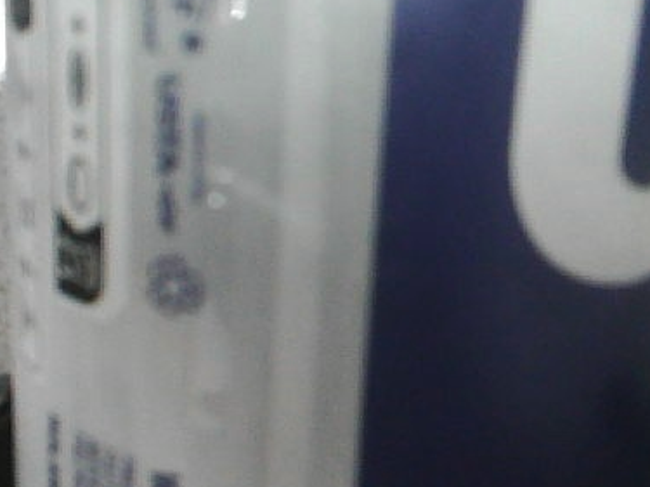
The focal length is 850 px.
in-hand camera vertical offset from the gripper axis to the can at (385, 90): 0.058 meters up.
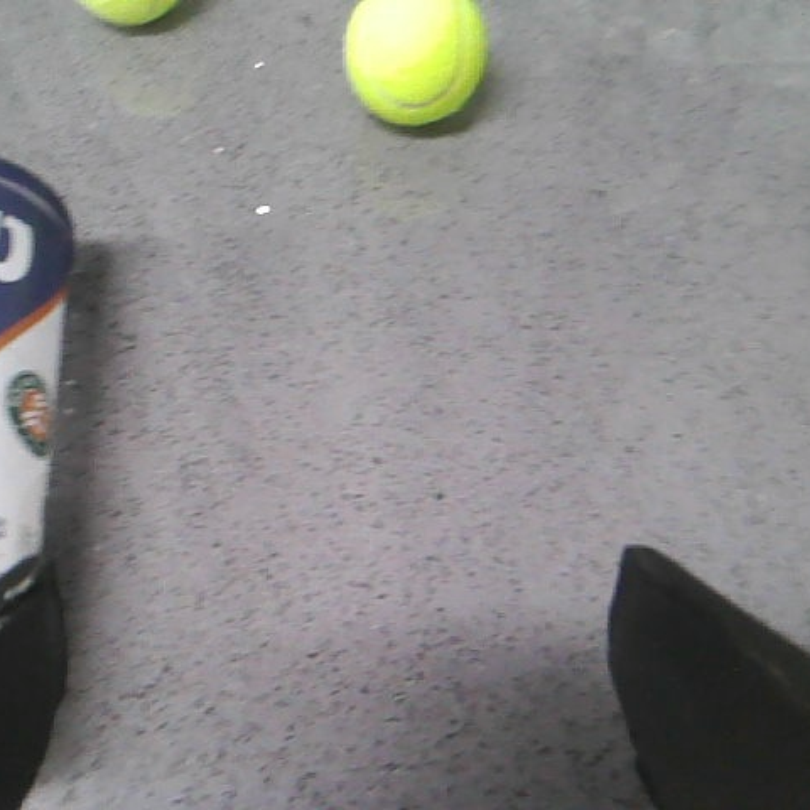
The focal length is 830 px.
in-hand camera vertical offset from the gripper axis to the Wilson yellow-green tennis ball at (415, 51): 0.080 meters up.
